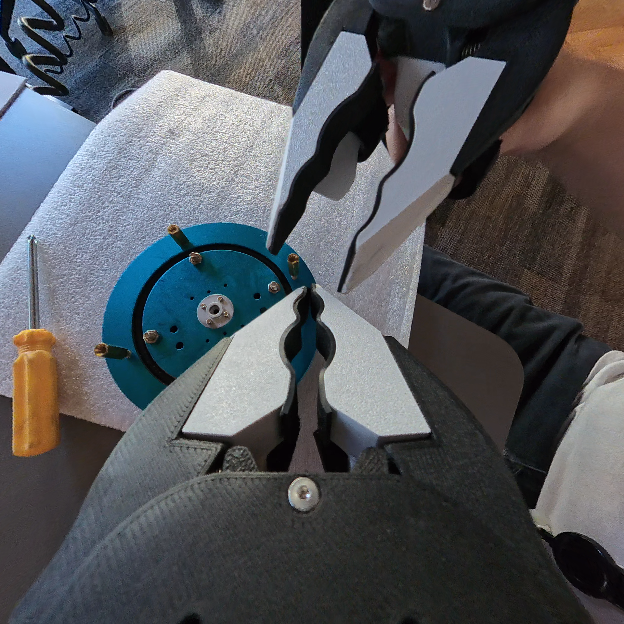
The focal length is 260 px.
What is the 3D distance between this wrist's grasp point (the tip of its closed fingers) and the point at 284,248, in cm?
3.3

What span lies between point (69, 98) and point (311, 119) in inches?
66.61

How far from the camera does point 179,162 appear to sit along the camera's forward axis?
0.209 metres

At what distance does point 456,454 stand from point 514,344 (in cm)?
33.3

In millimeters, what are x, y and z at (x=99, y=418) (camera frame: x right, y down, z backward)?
(-125, 62, -154)

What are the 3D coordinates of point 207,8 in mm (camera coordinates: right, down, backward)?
(-538, -1554, -1343)

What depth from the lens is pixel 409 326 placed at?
0.567 feet

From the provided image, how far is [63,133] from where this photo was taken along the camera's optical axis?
218 millimetres

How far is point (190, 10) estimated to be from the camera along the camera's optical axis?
133.6 cm

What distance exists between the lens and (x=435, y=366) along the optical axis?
17.2 centimetres

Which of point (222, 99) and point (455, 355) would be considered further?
point (222, 99)

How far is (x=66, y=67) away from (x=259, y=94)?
2.916 ft

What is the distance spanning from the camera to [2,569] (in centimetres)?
13.4

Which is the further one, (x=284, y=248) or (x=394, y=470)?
(x=284, y=248)

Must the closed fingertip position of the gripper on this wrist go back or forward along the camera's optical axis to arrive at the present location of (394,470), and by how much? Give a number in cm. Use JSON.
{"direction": "back", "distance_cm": 9.4}

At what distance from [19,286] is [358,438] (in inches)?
9.34

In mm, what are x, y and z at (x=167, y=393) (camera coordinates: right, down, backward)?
(-42, 23, -75)

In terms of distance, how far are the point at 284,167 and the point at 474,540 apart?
5.60 inches

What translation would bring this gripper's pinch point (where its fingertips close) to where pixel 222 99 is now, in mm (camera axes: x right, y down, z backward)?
(-78, -173, -78)

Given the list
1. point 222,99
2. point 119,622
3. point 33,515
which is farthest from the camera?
point 222,99

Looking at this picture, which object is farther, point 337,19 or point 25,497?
point 25,497

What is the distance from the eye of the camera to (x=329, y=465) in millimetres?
151

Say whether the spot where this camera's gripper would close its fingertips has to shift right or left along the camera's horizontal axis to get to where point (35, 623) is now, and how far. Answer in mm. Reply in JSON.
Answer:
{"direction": "left", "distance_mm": 41}

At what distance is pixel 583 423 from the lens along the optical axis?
0.734ft

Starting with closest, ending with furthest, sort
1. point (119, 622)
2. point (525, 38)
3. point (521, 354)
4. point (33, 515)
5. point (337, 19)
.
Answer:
point (119, 622) < point (525, 38) < point (337, 19) < point (33, 515) < point (521, 354)

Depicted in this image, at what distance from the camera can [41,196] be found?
0.652 ft

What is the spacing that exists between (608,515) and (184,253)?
1.069ft
